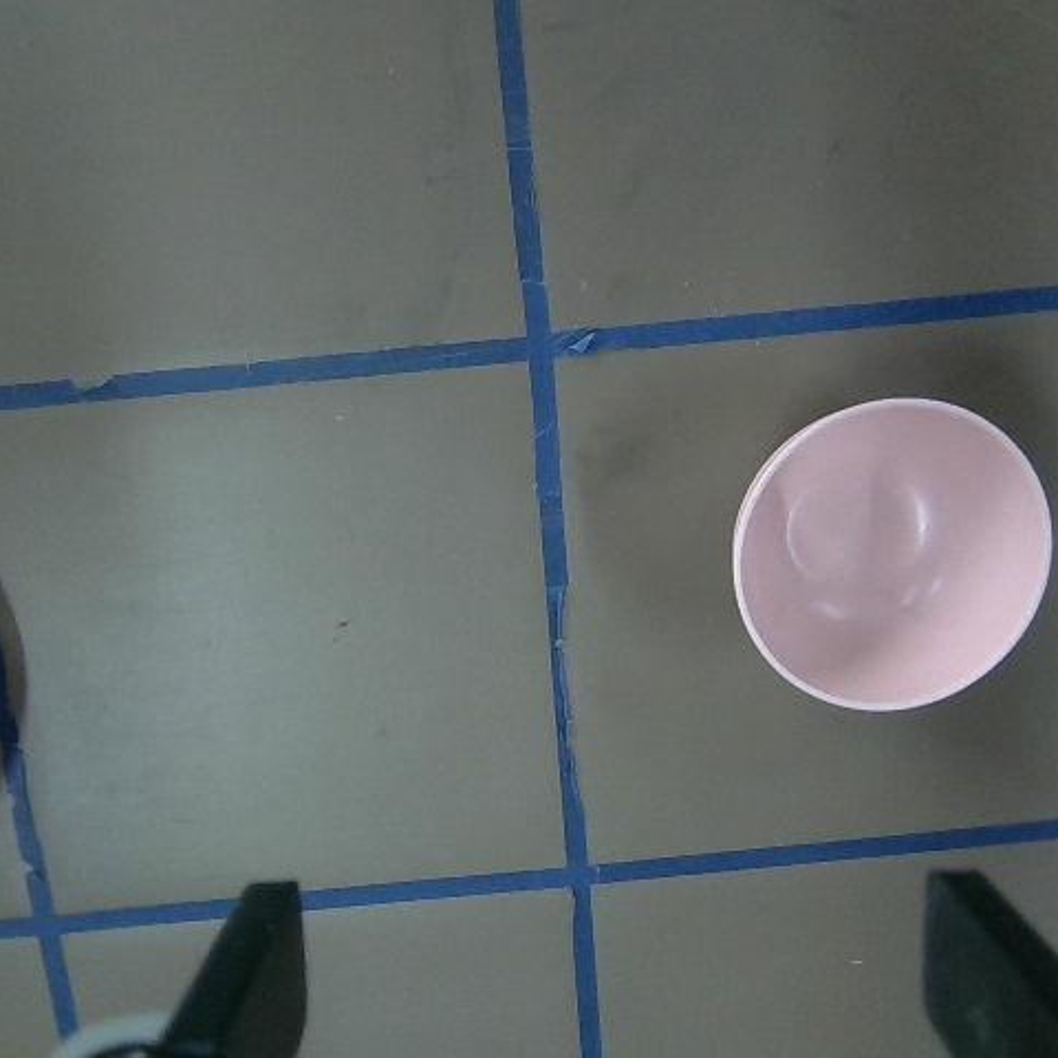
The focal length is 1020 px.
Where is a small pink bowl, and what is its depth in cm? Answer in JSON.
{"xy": [891, 538], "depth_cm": 42.2}
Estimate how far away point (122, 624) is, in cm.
42.9
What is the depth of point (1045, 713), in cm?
44.8
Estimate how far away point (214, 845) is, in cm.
45.2
